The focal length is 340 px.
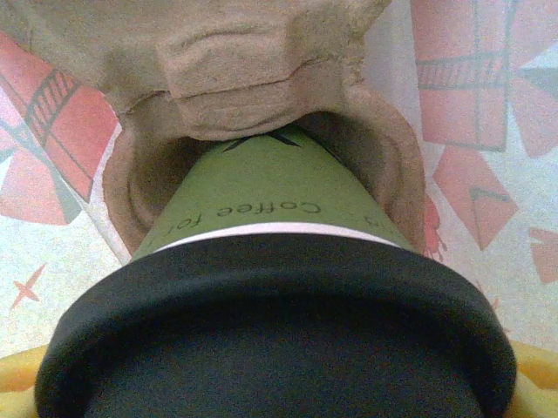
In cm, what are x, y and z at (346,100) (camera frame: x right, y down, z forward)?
(2.1, -3.5, 10.7)

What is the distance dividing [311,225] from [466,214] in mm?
144

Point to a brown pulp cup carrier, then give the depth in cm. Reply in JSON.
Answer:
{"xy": [261, 70], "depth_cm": 9.7}

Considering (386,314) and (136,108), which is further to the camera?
(136,108)

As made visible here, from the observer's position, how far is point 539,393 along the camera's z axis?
6.7 cm

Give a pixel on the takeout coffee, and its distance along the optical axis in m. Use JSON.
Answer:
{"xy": [279, 209], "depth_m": 0.065}

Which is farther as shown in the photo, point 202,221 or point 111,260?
point 111,260

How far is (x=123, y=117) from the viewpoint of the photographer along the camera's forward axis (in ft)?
0.359

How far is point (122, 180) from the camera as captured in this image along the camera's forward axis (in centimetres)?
12.0

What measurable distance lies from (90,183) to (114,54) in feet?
0.262

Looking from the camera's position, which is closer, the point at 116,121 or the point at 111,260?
the point at 116,121

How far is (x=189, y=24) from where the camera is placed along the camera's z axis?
94 mm

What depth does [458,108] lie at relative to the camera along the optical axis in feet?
0.464

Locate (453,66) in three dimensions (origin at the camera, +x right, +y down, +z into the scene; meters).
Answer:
(0.068, -0.057, 0.132)

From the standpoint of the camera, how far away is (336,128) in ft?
0.409

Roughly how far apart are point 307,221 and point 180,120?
0.069 m

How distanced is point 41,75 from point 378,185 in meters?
0.135

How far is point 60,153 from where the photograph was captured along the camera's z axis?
151 millimetres

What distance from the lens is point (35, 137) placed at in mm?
147
